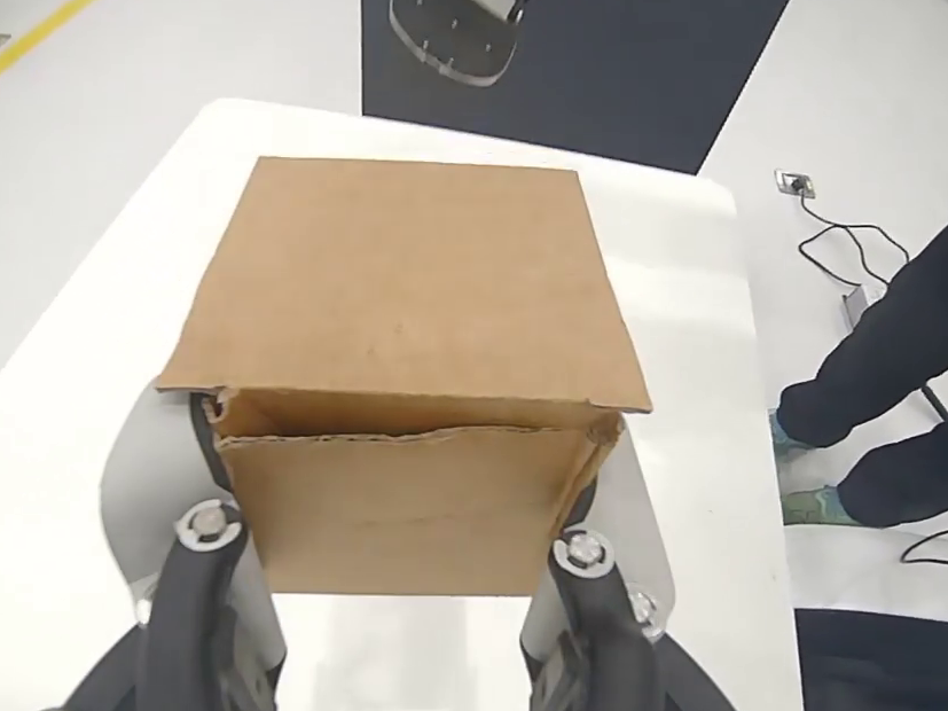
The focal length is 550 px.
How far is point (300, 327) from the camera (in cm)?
10.1
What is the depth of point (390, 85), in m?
1.121
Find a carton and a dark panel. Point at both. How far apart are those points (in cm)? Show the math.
Carton: at (406, 286), depth ≈ 10.9 cm
Dark panel: at (557, 32), depth ≈ 98.0 cm
Difference in the image plane ≈ 74.0 cm
Depth difference = 98.0 - 10.9 = 87.1 cm
Straight-line distance = √(difference in the image plane² + depth difference²) = √(74.0² + 87.1²) = 114.3 cm
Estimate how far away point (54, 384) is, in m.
0.415
